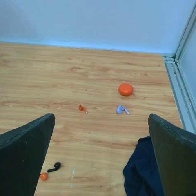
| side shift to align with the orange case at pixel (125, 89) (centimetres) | right by 6.7 |
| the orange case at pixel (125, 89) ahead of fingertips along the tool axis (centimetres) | 28.2 |
